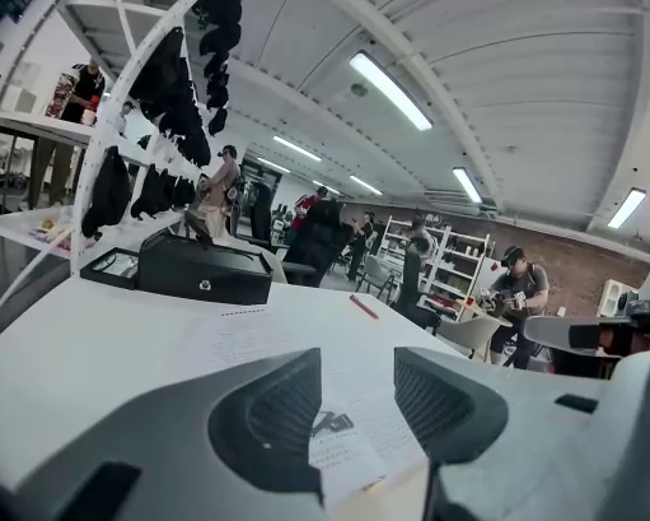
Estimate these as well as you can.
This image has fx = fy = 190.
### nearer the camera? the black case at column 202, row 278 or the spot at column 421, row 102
the black case at column 202, row 278

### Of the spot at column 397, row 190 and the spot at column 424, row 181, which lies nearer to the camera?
the spot at column 424, row 181

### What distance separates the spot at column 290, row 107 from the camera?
approx. 9.5 feet

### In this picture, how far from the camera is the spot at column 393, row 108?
approx. 7.0 feet

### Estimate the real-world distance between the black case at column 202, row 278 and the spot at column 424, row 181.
approx. 16.2 feet

